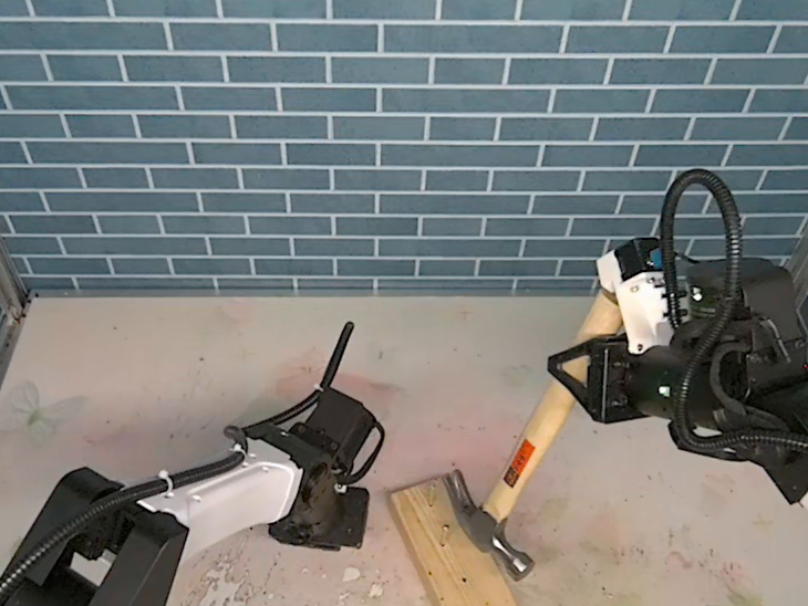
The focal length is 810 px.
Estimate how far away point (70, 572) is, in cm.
55.4
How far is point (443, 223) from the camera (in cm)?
117.3
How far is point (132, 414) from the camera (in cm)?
112.9
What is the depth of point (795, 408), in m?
0.510
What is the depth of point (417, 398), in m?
1.125
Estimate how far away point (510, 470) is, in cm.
81.3
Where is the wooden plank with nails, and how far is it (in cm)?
(470, 587), 89.8 cm
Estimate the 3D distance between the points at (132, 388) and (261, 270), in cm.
27.0
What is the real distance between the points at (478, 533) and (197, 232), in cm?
61.7
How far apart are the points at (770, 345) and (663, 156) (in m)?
0.610
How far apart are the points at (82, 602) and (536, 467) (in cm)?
44.5
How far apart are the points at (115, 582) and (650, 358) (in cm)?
42.3
